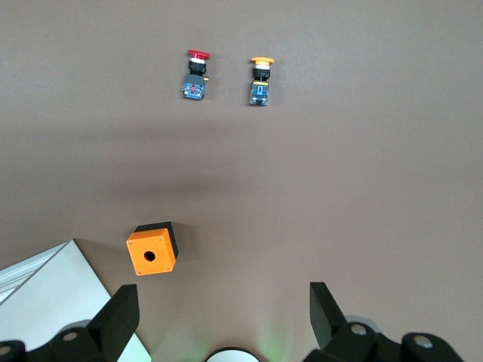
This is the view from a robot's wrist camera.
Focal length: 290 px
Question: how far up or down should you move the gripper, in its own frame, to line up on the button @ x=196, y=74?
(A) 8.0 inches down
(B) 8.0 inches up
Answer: B

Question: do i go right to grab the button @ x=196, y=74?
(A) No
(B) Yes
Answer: A

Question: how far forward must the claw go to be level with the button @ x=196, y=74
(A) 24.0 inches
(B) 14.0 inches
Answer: B

